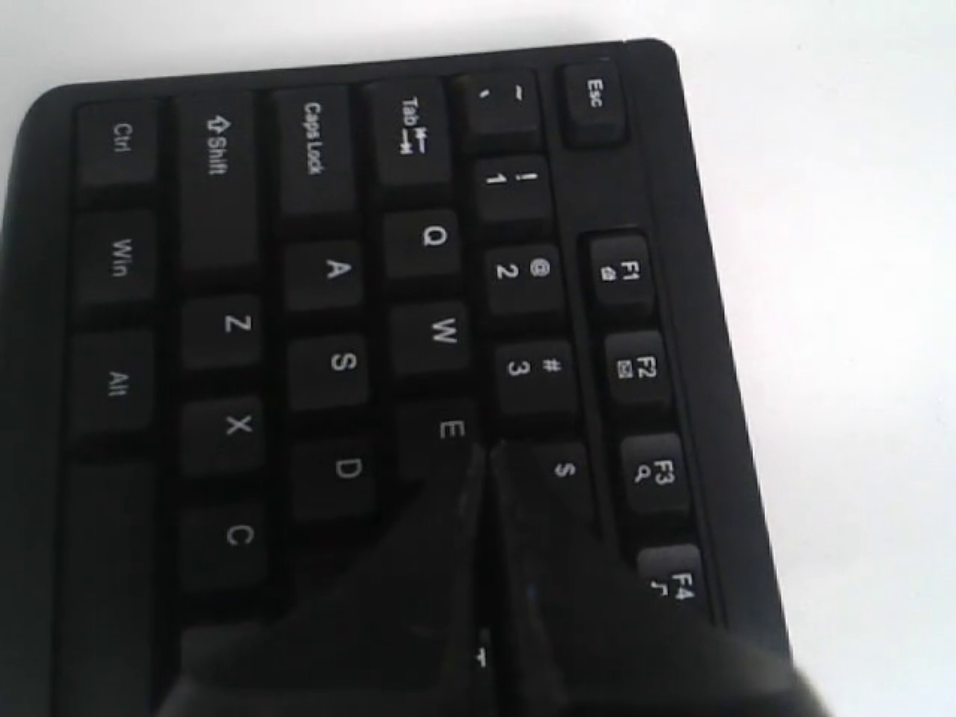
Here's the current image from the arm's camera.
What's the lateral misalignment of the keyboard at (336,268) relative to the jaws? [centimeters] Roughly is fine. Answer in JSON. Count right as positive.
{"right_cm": -3}
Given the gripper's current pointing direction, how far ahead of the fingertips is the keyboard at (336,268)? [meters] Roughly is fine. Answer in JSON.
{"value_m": 0.03}
